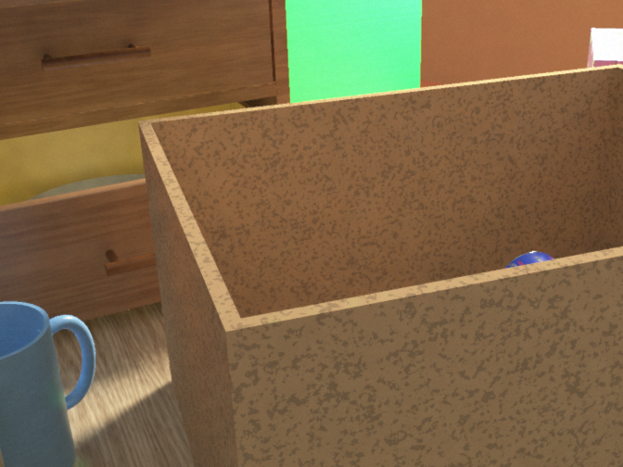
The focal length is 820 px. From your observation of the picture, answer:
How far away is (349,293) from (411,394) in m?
0.323

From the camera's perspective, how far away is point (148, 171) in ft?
1.837

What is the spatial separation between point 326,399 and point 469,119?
0.364 meters

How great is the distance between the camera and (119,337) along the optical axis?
0.737 metres

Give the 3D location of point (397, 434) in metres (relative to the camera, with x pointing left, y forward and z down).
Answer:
(-0.039, 0.368, 0.090)

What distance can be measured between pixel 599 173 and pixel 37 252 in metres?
0.485

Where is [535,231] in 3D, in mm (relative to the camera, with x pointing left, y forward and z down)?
(-196, 716, -2)

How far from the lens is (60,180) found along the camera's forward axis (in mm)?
977

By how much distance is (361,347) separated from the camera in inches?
13.52

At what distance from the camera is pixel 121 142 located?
0.992 metres

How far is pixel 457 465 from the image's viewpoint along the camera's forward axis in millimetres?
388

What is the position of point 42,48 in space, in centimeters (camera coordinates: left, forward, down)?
(26.0, 79.7, -17.9)

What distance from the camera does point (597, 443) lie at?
412 mm

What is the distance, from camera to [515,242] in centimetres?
71.5

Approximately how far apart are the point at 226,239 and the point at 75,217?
0.482 ft

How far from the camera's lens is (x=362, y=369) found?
0.348 meters
